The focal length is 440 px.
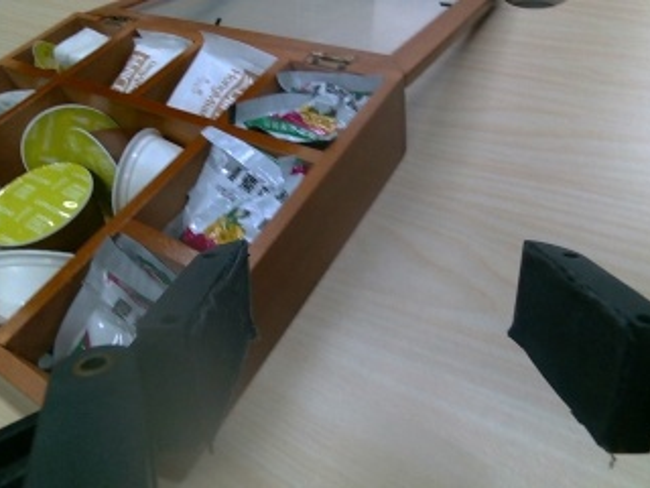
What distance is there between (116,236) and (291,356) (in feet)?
0.283

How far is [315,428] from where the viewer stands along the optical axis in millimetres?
172

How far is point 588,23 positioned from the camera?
0.978ft

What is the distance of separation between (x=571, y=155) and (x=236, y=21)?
290 mm

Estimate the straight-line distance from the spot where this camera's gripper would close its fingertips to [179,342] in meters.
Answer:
0.057

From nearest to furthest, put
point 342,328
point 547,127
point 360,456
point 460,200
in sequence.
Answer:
point 360,456
point 342,328
point 460,200
point 547,127

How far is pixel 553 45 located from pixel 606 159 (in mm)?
110

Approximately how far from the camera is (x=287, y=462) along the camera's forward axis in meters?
0.166

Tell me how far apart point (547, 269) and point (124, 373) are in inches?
3.09

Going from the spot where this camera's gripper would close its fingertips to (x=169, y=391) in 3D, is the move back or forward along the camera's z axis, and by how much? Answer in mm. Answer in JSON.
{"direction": "back", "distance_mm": 41}

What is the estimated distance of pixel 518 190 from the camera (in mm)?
223

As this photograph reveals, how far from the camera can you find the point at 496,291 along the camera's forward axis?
0.192 metres

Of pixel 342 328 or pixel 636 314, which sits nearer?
pixel 636 314

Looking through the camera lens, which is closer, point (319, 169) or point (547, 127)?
point (319, 169)

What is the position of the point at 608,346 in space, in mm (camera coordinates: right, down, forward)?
(47, 17, 71)

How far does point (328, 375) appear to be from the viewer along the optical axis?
0.183 metres

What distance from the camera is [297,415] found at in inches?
6.92

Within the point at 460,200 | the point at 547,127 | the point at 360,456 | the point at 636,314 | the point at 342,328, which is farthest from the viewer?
the point at 547,127

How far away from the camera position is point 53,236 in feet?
0.677

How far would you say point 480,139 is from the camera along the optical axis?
249mm

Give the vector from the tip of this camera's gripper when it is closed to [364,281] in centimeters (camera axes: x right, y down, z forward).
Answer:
(0.5, 1.1, 9.5)

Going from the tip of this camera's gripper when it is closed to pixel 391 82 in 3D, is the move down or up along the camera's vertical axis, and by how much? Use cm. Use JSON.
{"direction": "up", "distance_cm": 8.4}

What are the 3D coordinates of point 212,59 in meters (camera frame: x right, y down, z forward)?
(-0.064, -0.105, 0.255)

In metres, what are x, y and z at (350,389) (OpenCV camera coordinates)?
(0.010, 0.059, 0.178)

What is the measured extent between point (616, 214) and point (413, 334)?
0.116 m

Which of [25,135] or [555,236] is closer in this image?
[555,236]

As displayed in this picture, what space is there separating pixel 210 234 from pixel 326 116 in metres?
0.081
